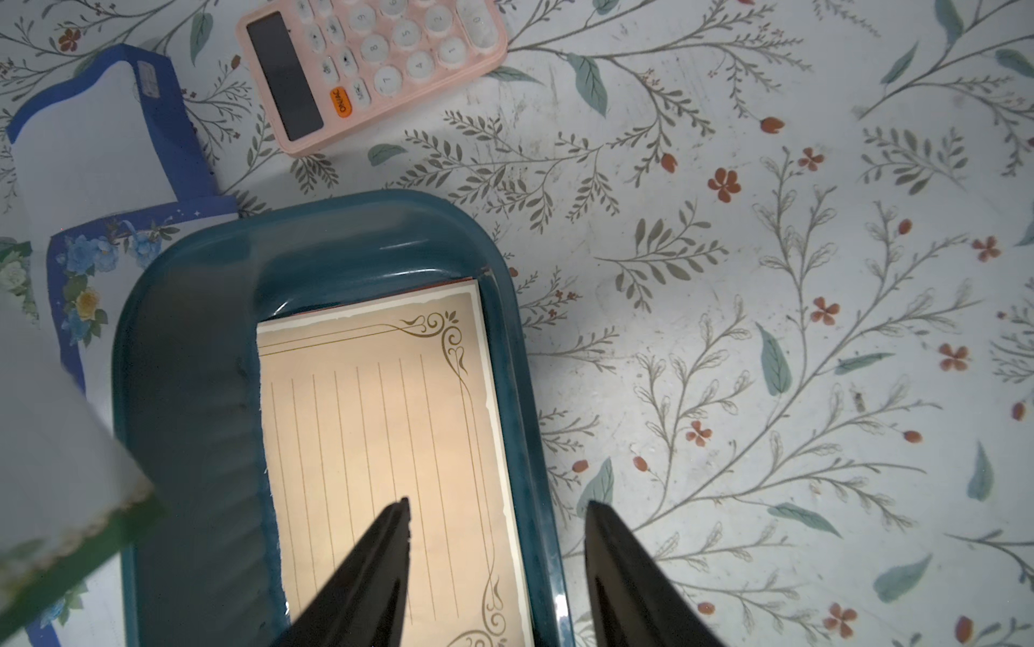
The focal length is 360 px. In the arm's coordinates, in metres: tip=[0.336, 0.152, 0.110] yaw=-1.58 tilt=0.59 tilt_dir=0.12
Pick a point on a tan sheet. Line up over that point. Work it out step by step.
Tan sheet: at (381, 404)
Spot straight below the gripper: (518, 442)
Offset right in the image ≈ -0.074 m
Offset up in the image ≈ 0.018 m
Image right, in the arm's axes = (cos(yaw), sin(yaw)) = (cos(-1.58), sin(-1.58)) = (-0.009, -1.000)
Image up, in the arm's axes = (-sin(yaw), cos(yaw)) = (1.000, -0.009)
Move = offset right × image right + offset up × image up = -0.074 × (-0.009, -1.000) + 0.018 × (1.000, -0.009) = (0.019, 0.074) m
Goal = tip + move = (0.336, 0.152) + (0.019, 0.074) = (0.355, 0.226) m
Distance to move = √(0.019² + 0.074²) = 0.076 m
Lined up before the move (within 0.02 m)? 0.076 ≥ 0.02, so no
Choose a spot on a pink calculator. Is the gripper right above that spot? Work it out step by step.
Pink calculator: at (369, 61)
Spot straight below the gripper: (518, 442)
Offset right in the image ≈ -0.083 m
Offset up in the image ≈ 0.194 m
Image right, in the arm's axes = (cos(yaw), sin(yaw)) = (cos(-1.58), sin(-1.58)) = (-0.009, -1.000)
Image up, in the arm's axes = (-sin(yaw), cos(yaw)) = (1.000, -0.009)
Move = offset right × image right + offset up × image up = -0.083 × (-0.009, -1.000) + 0.194 × (1.000, -0.009) = (0.195, 0.081) m
Goal = tip + move = (0.336, 0.152) + (0.195, 0.081) = (0.531, 0.233) m
Distance to move = √(0.195² + 0.081²) = 0.211 m
Lined up (within 0.02 m)? 0.211 ≥ 0.02, so no
